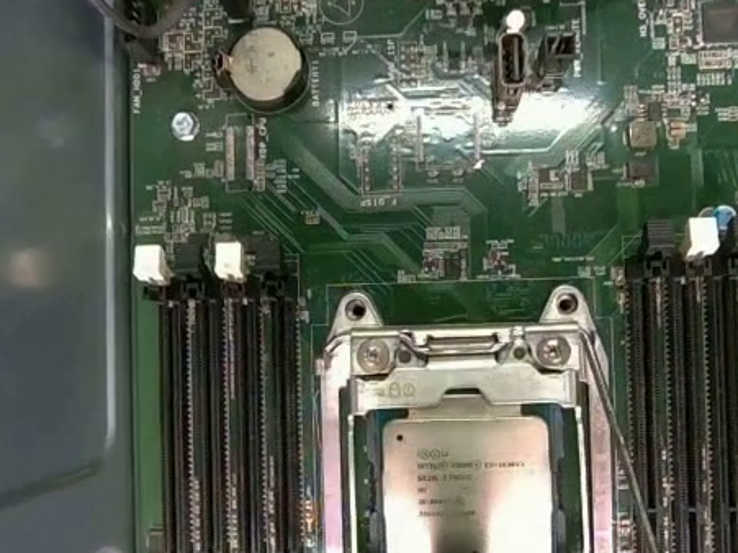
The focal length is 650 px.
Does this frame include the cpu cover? Yes.
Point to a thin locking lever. x=637, y=499
